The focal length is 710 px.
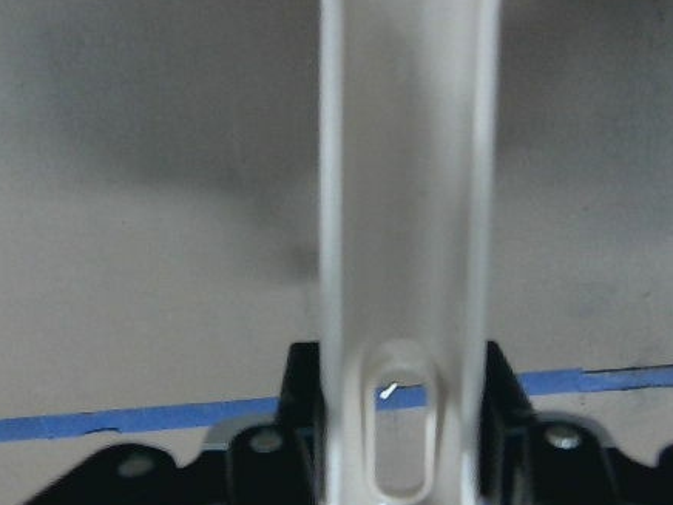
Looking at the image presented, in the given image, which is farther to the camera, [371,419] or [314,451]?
[371,419]

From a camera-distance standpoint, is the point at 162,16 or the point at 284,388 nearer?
the point at 284,388

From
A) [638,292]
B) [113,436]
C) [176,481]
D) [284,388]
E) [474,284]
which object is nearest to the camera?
[176,481]

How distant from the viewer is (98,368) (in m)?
0.240

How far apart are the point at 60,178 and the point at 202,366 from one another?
0.077m

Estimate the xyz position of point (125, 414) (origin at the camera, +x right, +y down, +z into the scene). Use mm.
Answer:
(-74, 57, 253)

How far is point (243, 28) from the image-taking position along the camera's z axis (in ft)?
0.651

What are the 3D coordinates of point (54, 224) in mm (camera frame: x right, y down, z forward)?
(-87, -9, 220)

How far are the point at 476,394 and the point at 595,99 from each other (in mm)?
106

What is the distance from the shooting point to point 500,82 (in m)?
0.202

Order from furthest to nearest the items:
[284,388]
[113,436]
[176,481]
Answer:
1. [113,436]
2. [284,388]
3. [176,481]

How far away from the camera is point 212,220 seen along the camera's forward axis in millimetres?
222

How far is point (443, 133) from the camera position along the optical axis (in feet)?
0.508

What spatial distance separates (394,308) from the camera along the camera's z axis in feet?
0.539

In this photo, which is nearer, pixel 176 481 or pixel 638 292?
pixel 176 481

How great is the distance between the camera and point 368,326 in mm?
164

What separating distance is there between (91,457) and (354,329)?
0.069 metres

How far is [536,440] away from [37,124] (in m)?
0.168

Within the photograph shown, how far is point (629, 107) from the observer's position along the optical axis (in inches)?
7.98

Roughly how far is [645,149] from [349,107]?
0.332 feet

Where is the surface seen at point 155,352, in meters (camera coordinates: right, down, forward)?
(-0.060, 0.033, 0.240)

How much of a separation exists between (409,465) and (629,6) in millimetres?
164

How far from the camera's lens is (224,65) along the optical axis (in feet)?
0.666
